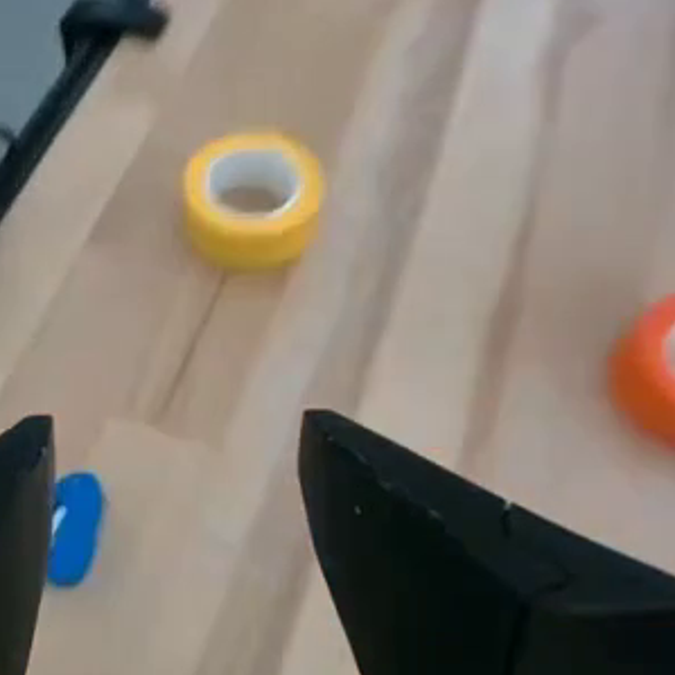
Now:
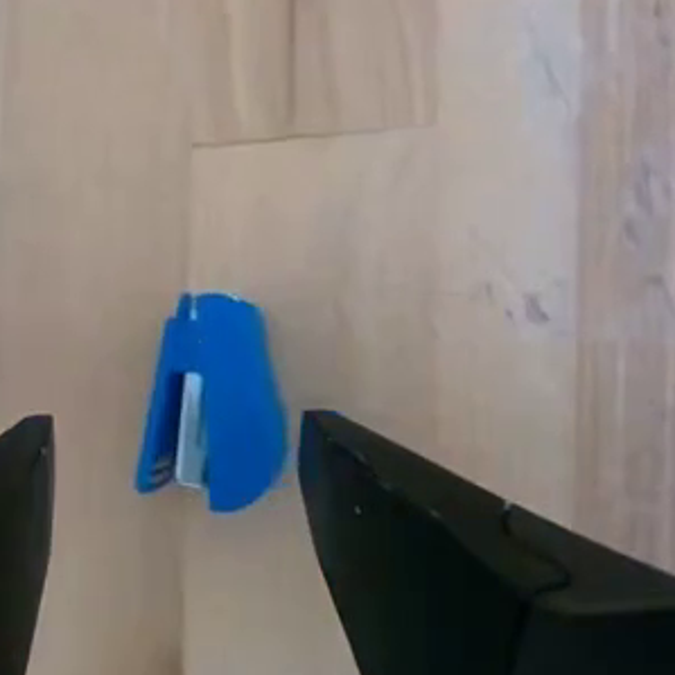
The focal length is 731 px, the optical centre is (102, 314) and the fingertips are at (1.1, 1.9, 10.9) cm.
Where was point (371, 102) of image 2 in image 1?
[197, 429]
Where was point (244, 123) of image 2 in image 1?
[138, 413]
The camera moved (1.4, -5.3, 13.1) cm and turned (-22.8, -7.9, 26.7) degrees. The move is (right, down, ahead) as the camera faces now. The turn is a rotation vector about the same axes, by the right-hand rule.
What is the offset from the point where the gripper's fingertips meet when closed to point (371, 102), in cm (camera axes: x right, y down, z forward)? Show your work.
In image 1: (197, 429)
Lens distortion: small
Without the rotation = (197, 429) rotated by (22.8, 7.9, -26.7) degrees = (279, 59)
Parallax in x = 279 - 371 = -92 px
Pixels from centre = 279 - 102 = 177 px
Depth = (focal length * move right - pixels from centre * move ahead) / parallax = (731 * 1.4 - 177 * 13.1) / (-92) = (1023.4 - 2318.7) / (-92) = -1295.3 / (-92) = 14.1 cm
Right of the camera = (x - centre x) * depth / focal length = (371 - 102) * 14.1 / 731 = 5.2 cm
Down from the camera = (y - centre y) * depth / focal length = (102 - 314) * 14.1 / 731 = -4.1 cm
From the fingertips = (right, down, depth) - fingertips = (5.2, -4.1, 14.1) - (1.1, 1.9, 10.9) = (4.1, -6.0, 3.2) cm
Between the fingers? no
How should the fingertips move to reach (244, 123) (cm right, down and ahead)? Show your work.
In image 1: (138, 413)
Lens distortion: too large to triangulate
Depth ≈ 14.8 cm
Right of the camera = (x - centre x) * depth / focal length = (244 - 102) * 14.8 / 731 = 2.9 cm
Down from the camera = (y - centre y) * depth / focal length = (123 - 314) * 14.8 / 731 = -3.9 cm
From the fingertips = (right, down, depth) - fingertips = (2.9, -3.9, 14.8) - (1.1, 1.9, 10.9) = (1.8, -5.8, 3.9) cm
Between the fingers? no
